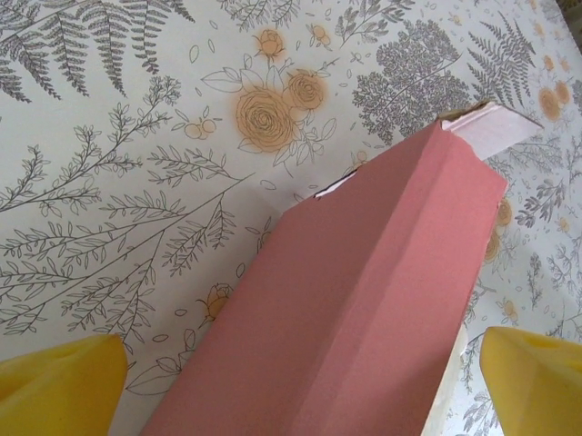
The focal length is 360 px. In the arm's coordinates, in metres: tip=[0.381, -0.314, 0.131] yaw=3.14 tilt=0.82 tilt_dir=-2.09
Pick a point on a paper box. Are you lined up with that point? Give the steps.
Paper box: pixel (330, 341)
Going straight down, the gripper lands at: (300, 348)
Offset right in the image ≈ -0.005 m (measured in the arm's xy plane; from this camera angle, the point appears right of the landing spot)
Offset up in the image ≈ 0.004 m
Image right, in the arm's axes = (cos(yaw), sin(yaw)) = (cos(3.14), sin(3.14)) = (-1.000, 0.002)
Image up, in the arm's axes = (-sin(yaw), cos(yaw)) = (-0.002, -1.000)
Move = offset right * image right + offset up * image up = -0.005 * (-1.000, 0.002) + 0.004 * (-0.002, -1.000) = (0.005, -0.004) m
Goal = tip + move = (0.381, -0.314) + (0.005, -0.004) = (0.386, -0.318) m
Distance to move = sqrt(0.005^2 + (-0.004)^2) = 0.006 m
Lined up (within 0.02 m)? 0.006 < 0.02, so yes
